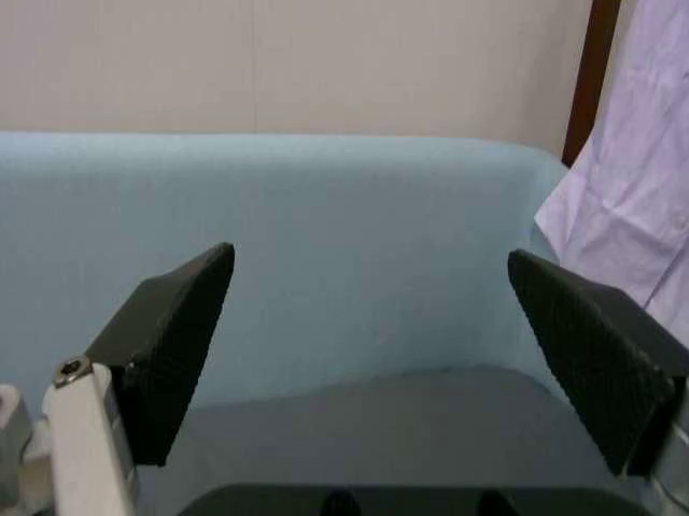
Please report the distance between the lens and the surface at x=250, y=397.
Around 0.704 m.
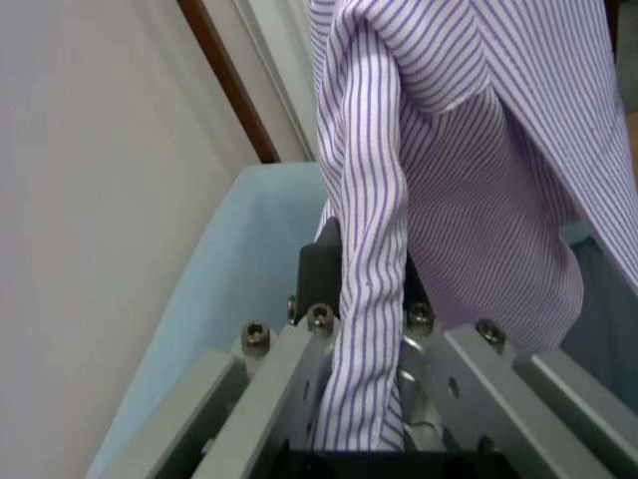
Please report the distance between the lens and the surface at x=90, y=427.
Around 0.471 m.
